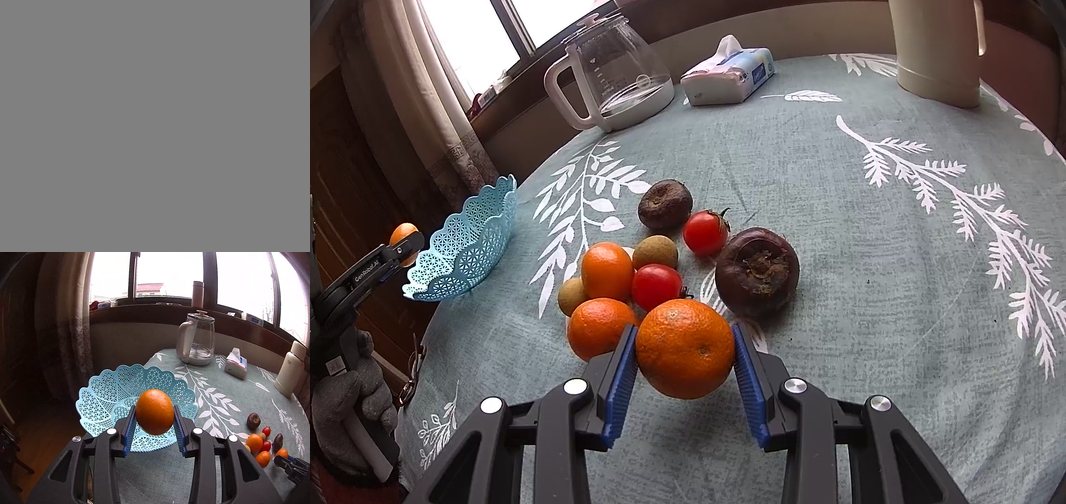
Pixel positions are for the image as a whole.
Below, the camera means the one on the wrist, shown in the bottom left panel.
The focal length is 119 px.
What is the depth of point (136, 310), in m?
0.632
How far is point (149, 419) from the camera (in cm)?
9.4
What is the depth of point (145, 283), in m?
0.664
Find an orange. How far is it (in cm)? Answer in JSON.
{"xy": [154, 412], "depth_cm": 9.5}
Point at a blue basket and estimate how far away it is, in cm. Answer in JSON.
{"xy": [108, 399], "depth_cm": 24.8}
